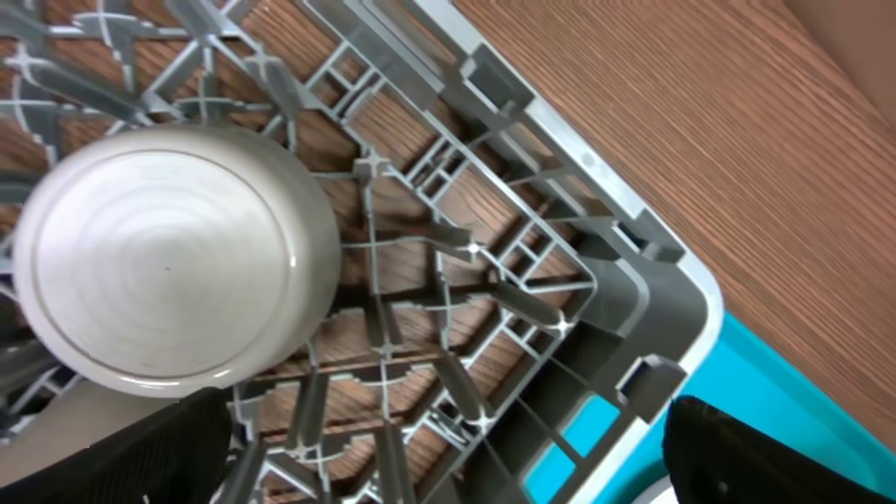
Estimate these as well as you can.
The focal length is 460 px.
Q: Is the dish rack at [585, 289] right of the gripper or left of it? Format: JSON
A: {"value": "right"}
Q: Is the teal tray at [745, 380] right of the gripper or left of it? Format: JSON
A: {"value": "right"}
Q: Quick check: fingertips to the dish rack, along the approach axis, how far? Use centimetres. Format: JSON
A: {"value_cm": 17.5}
